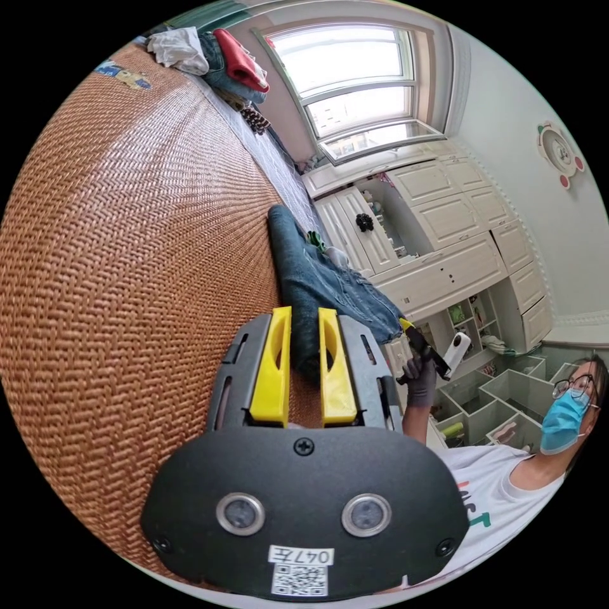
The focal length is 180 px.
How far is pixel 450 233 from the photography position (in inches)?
72.28

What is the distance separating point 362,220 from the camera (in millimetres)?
2139

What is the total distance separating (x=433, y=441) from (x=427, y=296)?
1.631m

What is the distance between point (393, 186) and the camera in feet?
6.828

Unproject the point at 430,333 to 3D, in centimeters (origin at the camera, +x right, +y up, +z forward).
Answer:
(206.4, -39.0, 254.9)

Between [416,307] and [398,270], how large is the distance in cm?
50.1

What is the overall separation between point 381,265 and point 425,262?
59.1cm

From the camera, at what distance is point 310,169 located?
2.470 m

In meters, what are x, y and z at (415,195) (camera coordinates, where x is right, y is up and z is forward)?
(1.575, 1.648, 1.974)

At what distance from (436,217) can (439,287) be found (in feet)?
3.297

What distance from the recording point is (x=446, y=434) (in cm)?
144.4

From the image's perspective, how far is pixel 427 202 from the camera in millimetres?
1927

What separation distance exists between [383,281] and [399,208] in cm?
126.4

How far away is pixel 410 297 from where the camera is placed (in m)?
1.957

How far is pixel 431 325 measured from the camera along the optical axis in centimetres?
256.3

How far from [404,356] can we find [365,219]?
1802mm

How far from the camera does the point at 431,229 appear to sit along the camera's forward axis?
1913 mm

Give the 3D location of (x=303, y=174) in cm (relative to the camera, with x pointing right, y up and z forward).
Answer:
(-4.6, 227.3, 250.2)
